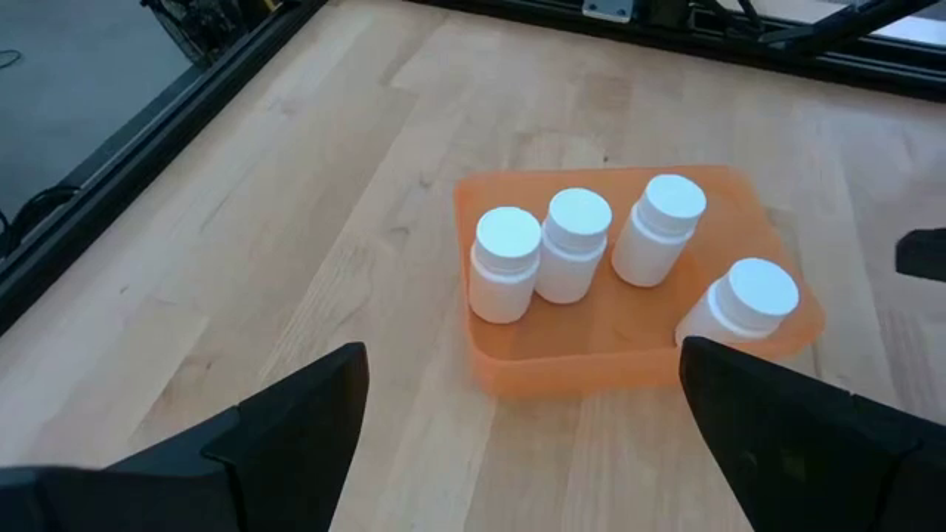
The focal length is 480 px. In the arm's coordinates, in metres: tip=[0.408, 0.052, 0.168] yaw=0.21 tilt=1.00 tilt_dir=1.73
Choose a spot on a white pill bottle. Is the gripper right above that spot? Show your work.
White pill bottle: pixel (504, 251)
Where the gripper would land: (474, 510)
Error right in the picture: about 0.011 m
Error up in the picture: about 0.108 m
Picture right, in the arm's axes = (cos(yaw), sin(yaw)) = (cos(0.21), sin(0.21)) = (0.978, 0.208)
Picture up, in the arm's axes = (-sin(yaw), cos(yaw)) = (-0.208, 0.978)
Move = error right * picture right + error up * picture up = 0.011 * (0.978, 0.208) + 0.108 * (-0.208, 0.978) = (-0.012, 0.108) m
Goal = tip + move = (0.408, 0.052) + (-0.012, 0.108) = (0.396, 0.160) m
Distance to move = sqrt((-0.012)^2 + 0.108^2) = 0.109 m
Lined up (within 0.02 m)? 0.109 >= 0.02, so no
